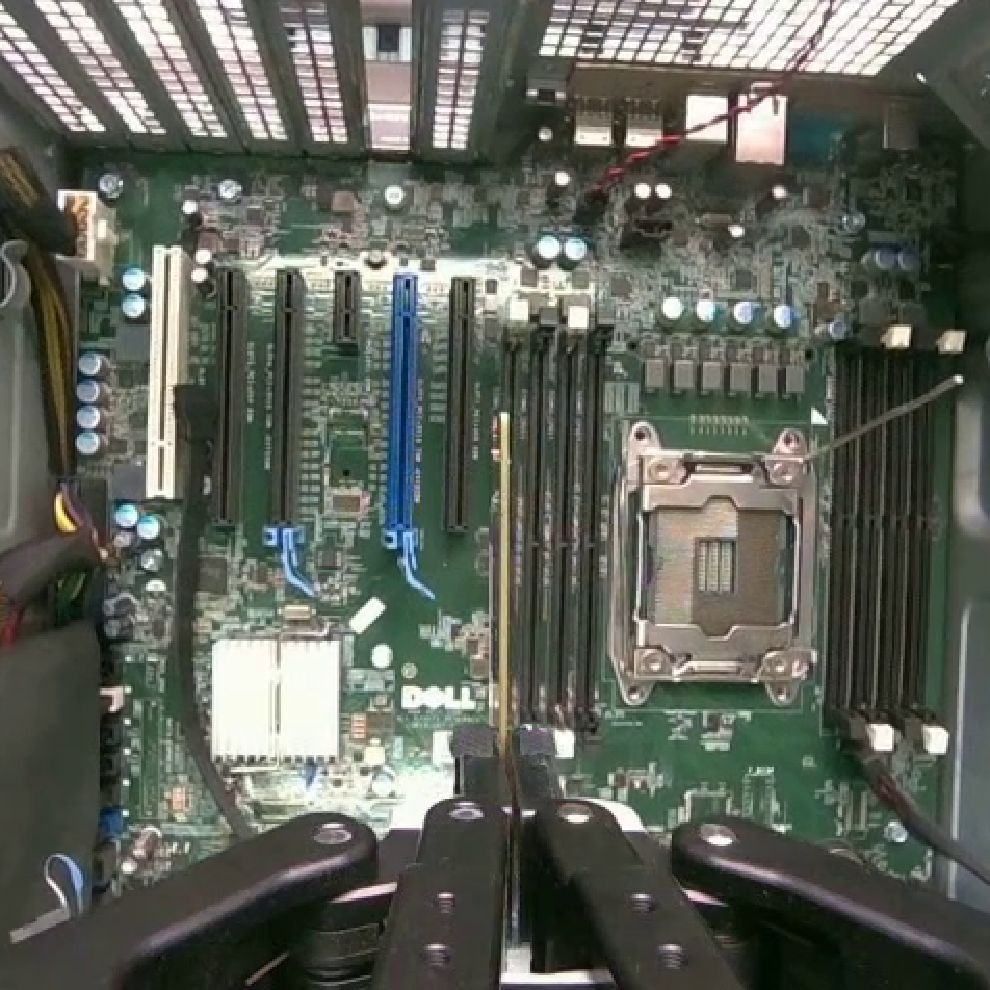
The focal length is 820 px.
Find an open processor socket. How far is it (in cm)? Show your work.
Position in the image: (714, 566)
Opposite edges: (711, 680), (715, 453)
Apparent size = sqrt((715 - 711)^2 + (680 - 453)^2) = 227 px
Physical size: about 8.2 cm
Depth = focal length * physical size / apparent size = 820 * 8.2 / 227 = 29.6 cm
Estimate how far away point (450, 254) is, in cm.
29.5
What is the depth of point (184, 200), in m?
0.289
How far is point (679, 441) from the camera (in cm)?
30.0
